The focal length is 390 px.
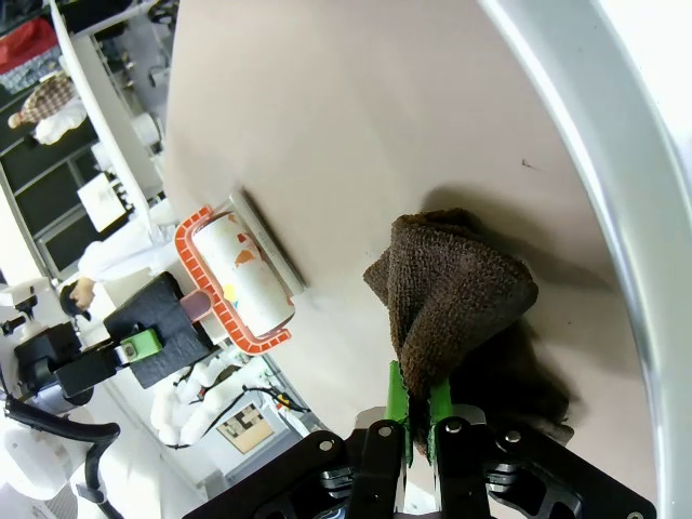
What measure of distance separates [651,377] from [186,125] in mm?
403

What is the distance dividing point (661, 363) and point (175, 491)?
5.284m

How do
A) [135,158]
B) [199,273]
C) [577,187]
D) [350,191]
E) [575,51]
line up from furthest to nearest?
1. [135,158]
2. [199,273]
3. [350,191]
4. [577,187]
5. [575,51]

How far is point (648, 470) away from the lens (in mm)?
124

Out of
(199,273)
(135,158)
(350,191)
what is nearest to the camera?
(350,191)

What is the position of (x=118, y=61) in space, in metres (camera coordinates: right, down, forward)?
(-2.370, -2.247, 3.326)

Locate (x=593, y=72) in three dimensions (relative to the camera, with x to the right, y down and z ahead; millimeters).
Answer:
(54, -43, 65)

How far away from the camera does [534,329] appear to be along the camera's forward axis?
0.148 meters

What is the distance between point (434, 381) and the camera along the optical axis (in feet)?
0.381

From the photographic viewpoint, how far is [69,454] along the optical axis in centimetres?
29.8

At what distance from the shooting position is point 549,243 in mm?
120

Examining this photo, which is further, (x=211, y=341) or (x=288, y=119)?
(x=211, y=341)

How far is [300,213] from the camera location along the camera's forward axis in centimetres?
26.5

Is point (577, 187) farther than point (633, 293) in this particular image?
Yes

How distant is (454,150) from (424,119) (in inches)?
0.63

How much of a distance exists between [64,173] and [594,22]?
6.311 metres

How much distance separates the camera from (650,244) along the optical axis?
0.071 meters

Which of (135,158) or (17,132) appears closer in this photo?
(135,158)

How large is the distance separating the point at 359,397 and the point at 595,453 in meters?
0.296

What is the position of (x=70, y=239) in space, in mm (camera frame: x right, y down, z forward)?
(-3826, -454, 4694)

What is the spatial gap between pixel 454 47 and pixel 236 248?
0.761 ft

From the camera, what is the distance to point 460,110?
4.67 inches

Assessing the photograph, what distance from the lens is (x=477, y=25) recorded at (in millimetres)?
93
